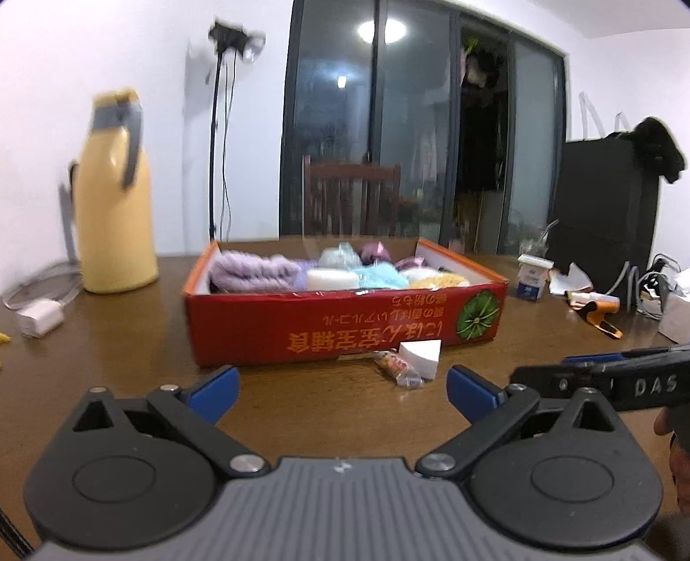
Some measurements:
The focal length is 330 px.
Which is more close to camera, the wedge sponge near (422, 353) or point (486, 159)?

wedge sponge near (422, 353)

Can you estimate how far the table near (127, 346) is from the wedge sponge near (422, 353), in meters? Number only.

0.300

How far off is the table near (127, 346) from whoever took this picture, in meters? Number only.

0.285

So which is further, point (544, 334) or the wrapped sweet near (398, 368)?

point (544, 334)

